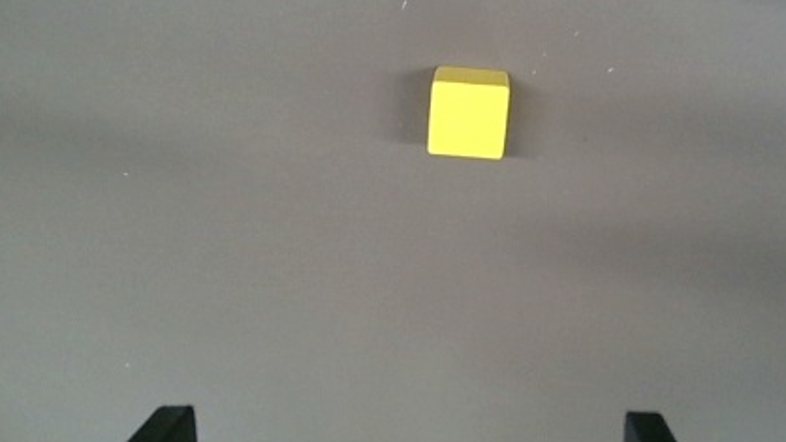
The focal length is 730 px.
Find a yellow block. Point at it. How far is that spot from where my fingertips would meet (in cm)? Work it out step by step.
Where the fingertips would meet: pixel (417, 429), depth ≈ 16.4 cm
Yellow block: pixel (471, 96), depth ≈ 46.4 cm
Forward = object depth - fingertip depth = 46.4 - 16.4 = 30.0 cm
Right of the fingertips ≈ 1.4 cm
Down from the fingertips ≈ -10.3 cm
Distance = sqrt(forward^2 + right^2 + down^2) = sqrt(30.0^2 + 1.4^2 + (-10.3)^2) = 31.7 cm
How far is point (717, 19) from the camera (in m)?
0.49
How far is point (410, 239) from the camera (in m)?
0.55
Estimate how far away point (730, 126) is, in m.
0.52
